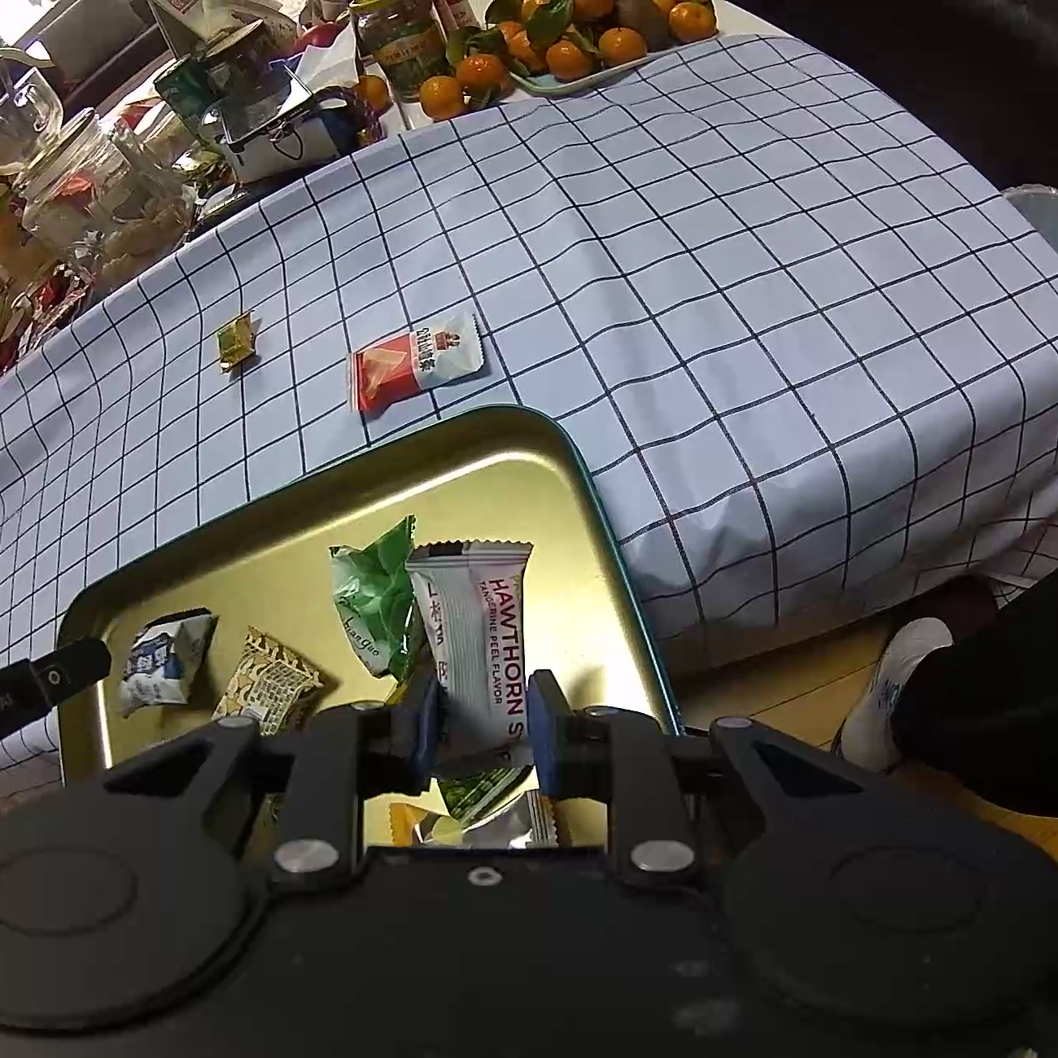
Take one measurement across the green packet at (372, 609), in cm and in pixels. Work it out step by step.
Actual size ≈ 5.9 cm
Edge pixels: (372, 542), (373, 677)
Apparent size = sqrt((373 - 372)^2 + (677 - 542)^2) = 135 px
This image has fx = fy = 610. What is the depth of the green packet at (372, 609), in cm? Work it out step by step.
Distance from the camera = focal length * actual size / apparent size = 610 * 5.9 / 135 = 26.7 cm
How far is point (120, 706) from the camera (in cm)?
28.0
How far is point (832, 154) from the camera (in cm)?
29.8
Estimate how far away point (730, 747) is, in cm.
7.9
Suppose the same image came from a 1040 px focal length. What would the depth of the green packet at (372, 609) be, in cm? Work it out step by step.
Distance from the camera = focal length * actual size / apparent size = 1040 * 5.9 / 135 = 45.5 cm
